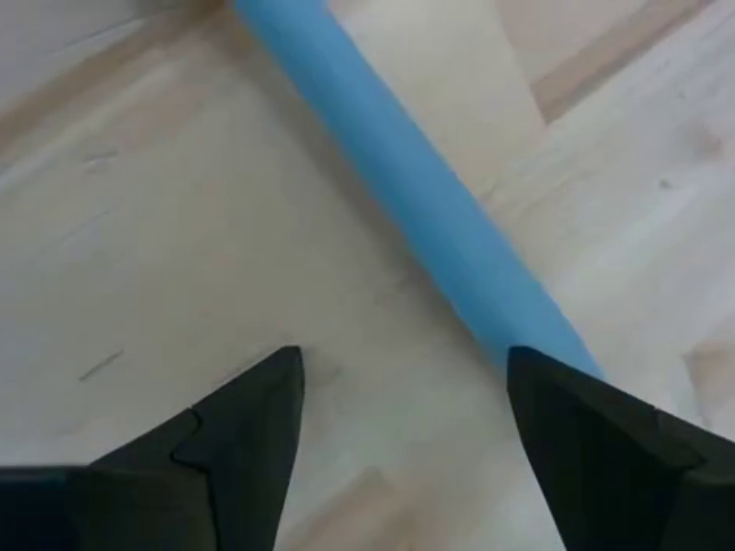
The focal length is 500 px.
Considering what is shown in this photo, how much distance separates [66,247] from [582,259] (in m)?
0.086

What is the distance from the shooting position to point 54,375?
0.072m

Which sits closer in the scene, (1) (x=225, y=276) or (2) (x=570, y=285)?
(1) (x=225, y=276)

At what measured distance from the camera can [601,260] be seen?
9.4 cm

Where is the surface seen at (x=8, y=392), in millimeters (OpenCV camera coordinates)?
(-52, 17, 71)

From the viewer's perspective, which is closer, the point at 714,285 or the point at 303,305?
the point at 303,305

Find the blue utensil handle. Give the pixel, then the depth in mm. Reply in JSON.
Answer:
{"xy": [405, 176], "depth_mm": 78}

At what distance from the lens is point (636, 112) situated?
88 millimetres

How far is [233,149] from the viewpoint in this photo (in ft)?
0.231

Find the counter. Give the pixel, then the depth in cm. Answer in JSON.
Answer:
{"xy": [54, 230], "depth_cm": 6.7}

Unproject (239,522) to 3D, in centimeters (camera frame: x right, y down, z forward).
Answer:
(-1.8, 3.5, 6.8)

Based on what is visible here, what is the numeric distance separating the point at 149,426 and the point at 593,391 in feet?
0.236

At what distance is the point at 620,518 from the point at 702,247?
6.2cm

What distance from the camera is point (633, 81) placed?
86 mm

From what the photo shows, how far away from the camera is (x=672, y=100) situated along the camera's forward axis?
9.1cm

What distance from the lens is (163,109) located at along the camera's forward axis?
0.067 metres

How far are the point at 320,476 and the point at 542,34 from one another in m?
0.082

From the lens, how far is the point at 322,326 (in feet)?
0.259
